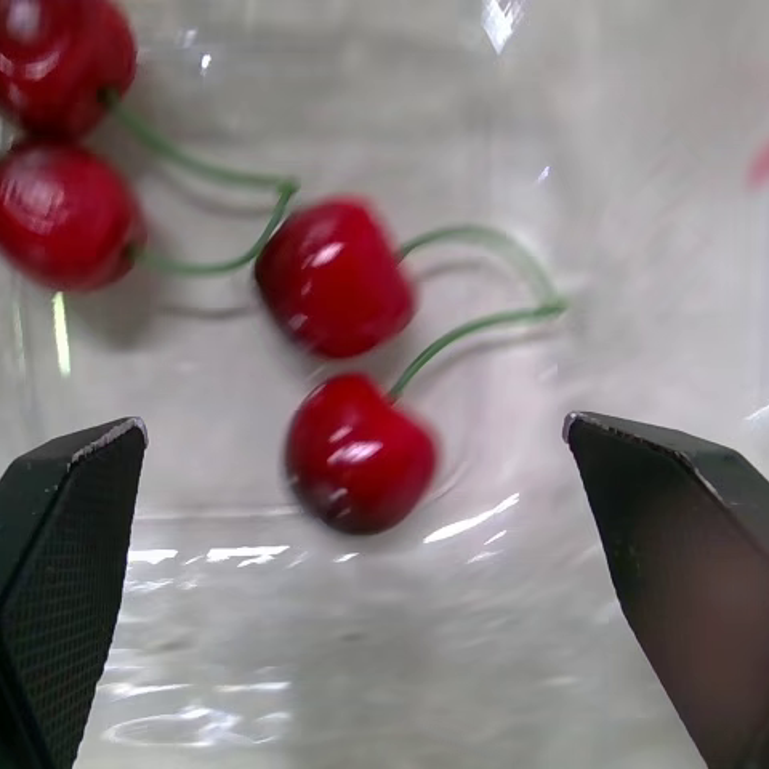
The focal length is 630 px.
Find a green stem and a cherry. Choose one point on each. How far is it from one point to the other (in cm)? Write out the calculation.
Green stem: pixel (157, 260), depth ≈ 13.3 cm
Cherry: pixel (61, 212), depth ≈ 10.7 cm
Gap in the image plane ≈ 1.1 cm
Depth gap = 13.3 - 10.7 = 2.6 cm
Total distance = √(gap in the image plane² + depth gap²) = √(1.1² + 2.6²) = 2.8 cm
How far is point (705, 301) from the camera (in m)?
0.135
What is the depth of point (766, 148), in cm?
13.1
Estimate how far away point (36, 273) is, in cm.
11.2
